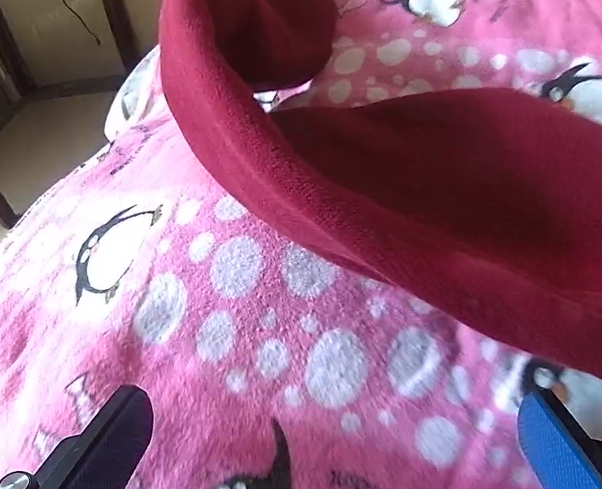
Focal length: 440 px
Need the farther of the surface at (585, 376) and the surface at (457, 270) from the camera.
the surface at (585, 376)
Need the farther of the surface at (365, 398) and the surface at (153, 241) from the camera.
the surface at (153, 241)
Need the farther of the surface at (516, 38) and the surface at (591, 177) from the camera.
the surface at (516, 38)
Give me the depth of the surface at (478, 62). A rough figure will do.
20cm
